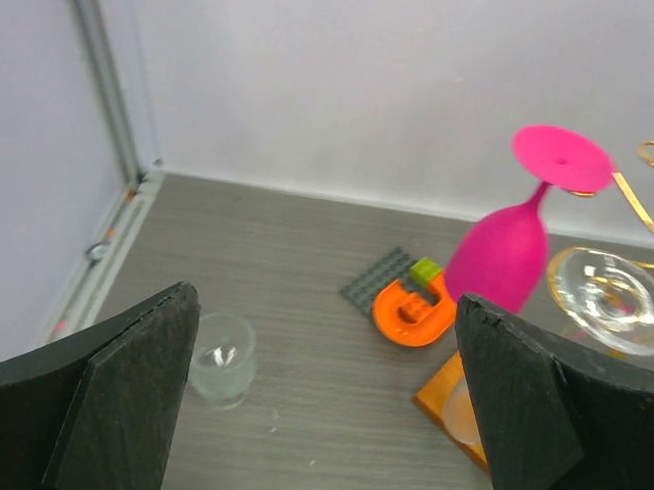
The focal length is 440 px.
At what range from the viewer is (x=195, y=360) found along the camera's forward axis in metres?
0.446

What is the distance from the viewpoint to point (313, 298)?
0.615 metres

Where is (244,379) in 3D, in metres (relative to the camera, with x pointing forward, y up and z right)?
(0.453, -0.138, -0.084)

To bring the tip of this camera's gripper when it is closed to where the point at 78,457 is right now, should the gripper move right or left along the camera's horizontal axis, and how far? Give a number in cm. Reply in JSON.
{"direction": "left", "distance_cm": 4.5}

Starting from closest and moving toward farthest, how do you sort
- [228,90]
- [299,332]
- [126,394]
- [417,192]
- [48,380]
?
[48,380], [126,394], [299,332], [228,90], [417,192]

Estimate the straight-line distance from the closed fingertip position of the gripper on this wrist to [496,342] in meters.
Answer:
0.058

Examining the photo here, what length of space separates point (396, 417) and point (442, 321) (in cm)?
14.1

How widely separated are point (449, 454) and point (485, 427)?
43.9 centimetres

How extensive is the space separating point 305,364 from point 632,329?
38.6cm

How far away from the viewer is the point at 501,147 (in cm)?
67.4

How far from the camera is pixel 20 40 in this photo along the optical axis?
46.6 cm

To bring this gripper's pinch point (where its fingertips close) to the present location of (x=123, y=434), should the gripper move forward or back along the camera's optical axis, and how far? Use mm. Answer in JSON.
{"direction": "back", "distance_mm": 54}

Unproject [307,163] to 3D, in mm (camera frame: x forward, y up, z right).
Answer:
(727, 133, -32)

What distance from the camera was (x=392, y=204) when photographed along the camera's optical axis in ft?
2.479

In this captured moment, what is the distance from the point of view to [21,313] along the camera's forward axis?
1.771 feet

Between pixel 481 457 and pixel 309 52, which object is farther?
pixel 309 52

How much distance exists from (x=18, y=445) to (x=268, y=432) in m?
0.467

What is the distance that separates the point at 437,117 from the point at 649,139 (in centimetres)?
31.9

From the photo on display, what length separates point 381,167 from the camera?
0.719 metres

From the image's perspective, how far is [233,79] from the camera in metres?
0.624

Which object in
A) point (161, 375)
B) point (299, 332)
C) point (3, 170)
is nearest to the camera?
point (161, 375)

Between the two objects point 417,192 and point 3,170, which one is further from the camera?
point 417,192

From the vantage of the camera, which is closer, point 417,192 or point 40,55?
point 40,55

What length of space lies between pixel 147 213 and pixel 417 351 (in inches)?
17.62

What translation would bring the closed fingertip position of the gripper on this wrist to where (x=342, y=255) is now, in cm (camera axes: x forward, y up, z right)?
(52.0, 0.2, 2.4)

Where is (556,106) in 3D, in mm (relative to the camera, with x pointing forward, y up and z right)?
(616, 197, 326)

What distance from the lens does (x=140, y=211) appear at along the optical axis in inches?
27.10
